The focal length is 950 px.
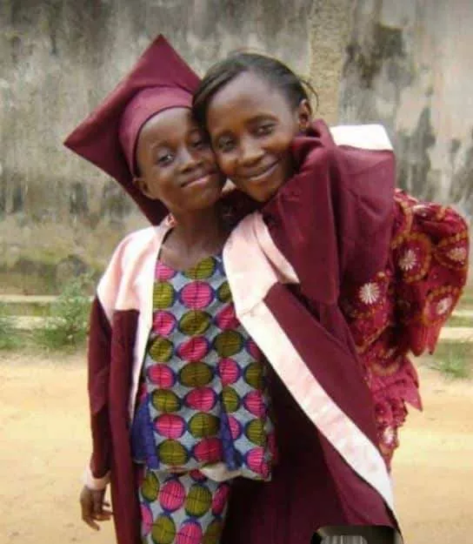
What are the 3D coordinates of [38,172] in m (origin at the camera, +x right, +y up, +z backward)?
(-1.42, 0.71, -6.80)

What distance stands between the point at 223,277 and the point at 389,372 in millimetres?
463

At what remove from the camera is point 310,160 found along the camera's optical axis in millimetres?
1730

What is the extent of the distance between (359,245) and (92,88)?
5.18 m

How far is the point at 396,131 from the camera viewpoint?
6711mm

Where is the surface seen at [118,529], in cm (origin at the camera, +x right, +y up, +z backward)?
(-27, -58, -215)

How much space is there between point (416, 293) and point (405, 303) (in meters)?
0.04

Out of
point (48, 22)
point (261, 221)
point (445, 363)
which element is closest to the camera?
point (261, 221)

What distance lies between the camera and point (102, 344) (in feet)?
6.94

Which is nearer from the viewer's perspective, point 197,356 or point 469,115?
point 197,356

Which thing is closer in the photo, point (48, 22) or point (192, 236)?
point (192, 236)

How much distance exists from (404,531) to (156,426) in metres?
1.80

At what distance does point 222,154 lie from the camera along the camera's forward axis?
186cm

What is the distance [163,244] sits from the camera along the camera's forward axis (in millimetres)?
2080

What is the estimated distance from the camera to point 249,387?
76.7 inches

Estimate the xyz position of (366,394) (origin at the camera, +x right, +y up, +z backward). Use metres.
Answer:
(0.26, -0.24, -1.89)

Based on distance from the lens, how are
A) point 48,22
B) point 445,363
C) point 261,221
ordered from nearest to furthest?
point 261,221 → point 445,363 → point 48,22

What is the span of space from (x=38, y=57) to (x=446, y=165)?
298 centimetres

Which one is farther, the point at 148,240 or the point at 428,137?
the point at 428,137

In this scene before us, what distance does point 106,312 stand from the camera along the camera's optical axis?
83.1 inches

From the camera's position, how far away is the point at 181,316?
197cm

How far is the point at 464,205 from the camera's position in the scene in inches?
267

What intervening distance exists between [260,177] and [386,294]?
41cm
